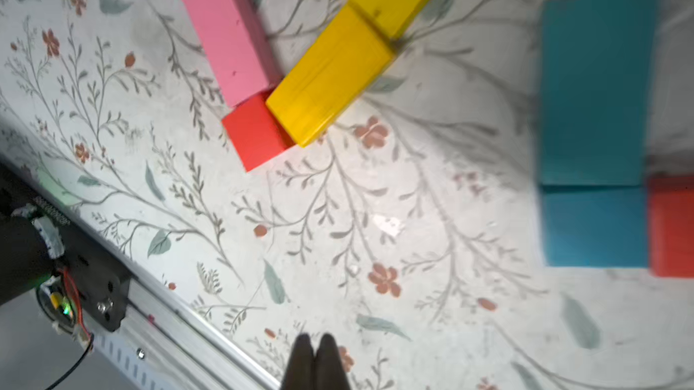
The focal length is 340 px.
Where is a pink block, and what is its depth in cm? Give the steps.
Location: (224, 19)
Opposite edges: (201, 43), (258, 19)
Span in the image = √((258 − 201)² + (43 − 19)²) = 62 px
True span ≈ 3.1 cm
Depth = focal length × true span / span in the image = 340 × 3.1 / 62 = 17.0 cm
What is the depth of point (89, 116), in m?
0.25
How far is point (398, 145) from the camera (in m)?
0.16
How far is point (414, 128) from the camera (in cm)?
15.4
